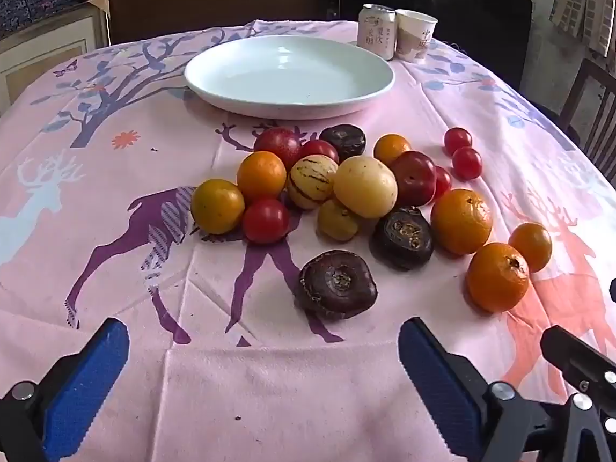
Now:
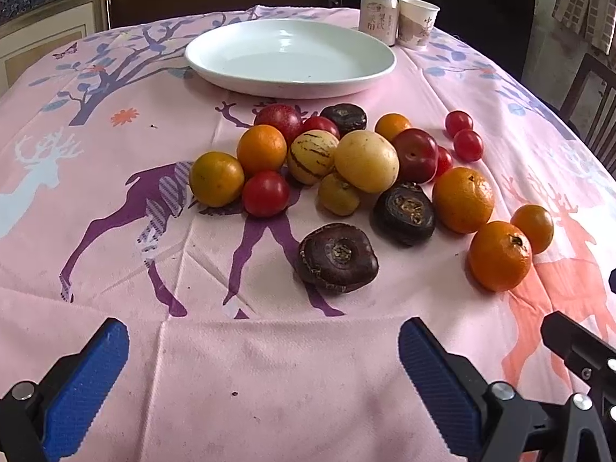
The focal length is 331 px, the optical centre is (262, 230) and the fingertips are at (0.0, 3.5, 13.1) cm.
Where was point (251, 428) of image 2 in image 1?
[254, 451]
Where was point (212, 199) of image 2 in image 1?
[213, 227]
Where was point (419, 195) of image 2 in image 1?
[417, 219]
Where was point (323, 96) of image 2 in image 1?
[322, 117]
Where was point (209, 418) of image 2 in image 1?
[213, 442]
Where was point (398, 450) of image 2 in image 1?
out of view
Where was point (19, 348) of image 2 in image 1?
[26, 371]
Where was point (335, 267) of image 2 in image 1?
[334, 294]
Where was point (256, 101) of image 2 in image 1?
[256, 122]
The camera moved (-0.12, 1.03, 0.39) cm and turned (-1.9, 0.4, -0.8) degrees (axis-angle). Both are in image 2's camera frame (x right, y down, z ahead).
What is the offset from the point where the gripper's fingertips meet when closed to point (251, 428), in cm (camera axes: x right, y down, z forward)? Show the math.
In image 1: (254, 451)
Lens distortion: too large to triangulate
Depth by eye: about 13.3 cm
Right of the camera: about -0.5 cm
Down from the camera: about 9.1 cm
From the fingertips = (right, down, depth) - fingertips = (-0.5, 9.1, 13.3) - (0.0, 3.5, 13.1) = (-0.5, 5.6, 0.2) cm
Is that point where the fingertips would close? no
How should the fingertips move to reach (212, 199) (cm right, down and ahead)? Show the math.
In image 1: (213, 227)
Lens distortion: small
With the camera's turn undone = (213, 227) rotated by (1.9, -0.4, 0.8) degrees = (211, 215)
Shift in y = 215 - 199 = 16 px
Pixels from centre = 215 - 230 = -15 px
Depth = (focal length * move down - pixels from centre * move ahead) / shift = (331 * 1.03 - (-15) * 0.39) / 16 = (340.93 - (-5.85)) / 16 = 346.78 / 16 = 21.7 cm
Right of the camera = (x - centre x) * depth / focal length = (212 - 262) * 21.7 / 331 = -3.3 cm
Down from the camera = (y - centre y) * depth / focal length = (199 - 230) * 21.7 / 331 = -2.0 cm
From the fingertips = (right, down, depth) - fingertips = (-3.3, -2.0, 21.7) - (0.0, 3.5, 13.1) = (-3.3, -5.5, 8.6) cm
Is that point where the fingertips would close? no
